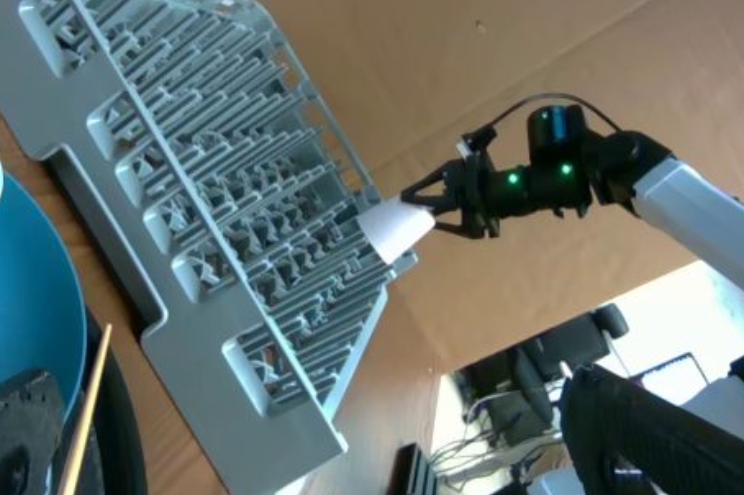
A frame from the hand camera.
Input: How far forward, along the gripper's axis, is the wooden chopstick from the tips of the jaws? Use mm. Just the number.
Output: 126
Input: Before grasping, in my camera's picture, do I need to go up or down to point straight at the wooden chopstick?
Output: down
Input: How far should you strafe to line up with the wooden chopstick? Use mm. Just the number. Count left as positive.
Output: 129
